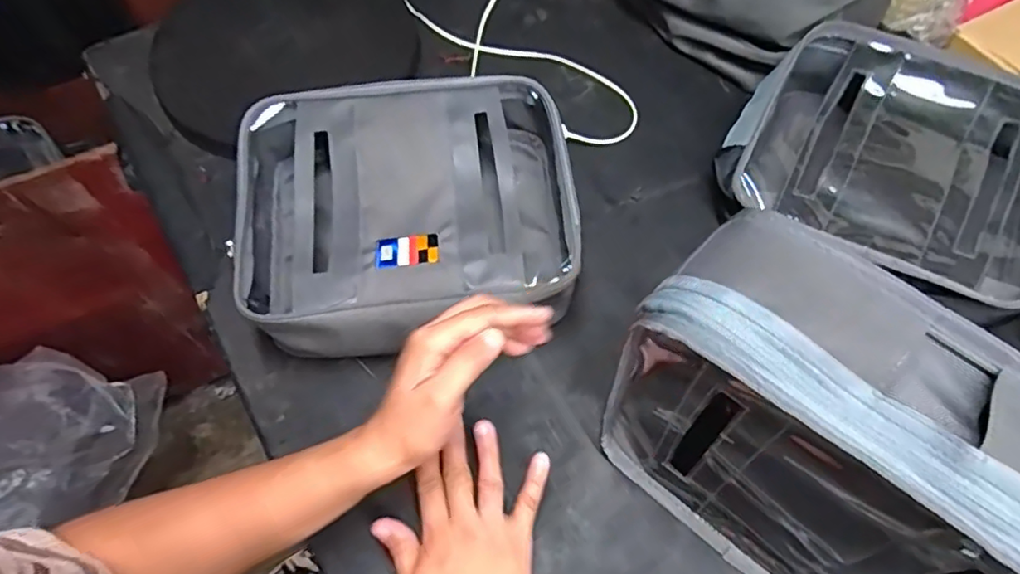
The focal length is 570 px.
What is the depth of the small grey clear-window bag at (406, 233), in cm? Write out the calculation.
Opposite edges: (235, 217), (580, 217)
Real span ≈ 30.4 cm
Apparent span = 580 − 235 = 345 px
Depth = focal length × real span ÷ apparent span = 570 × 30.4 ÷ 345 = 50.2 cm
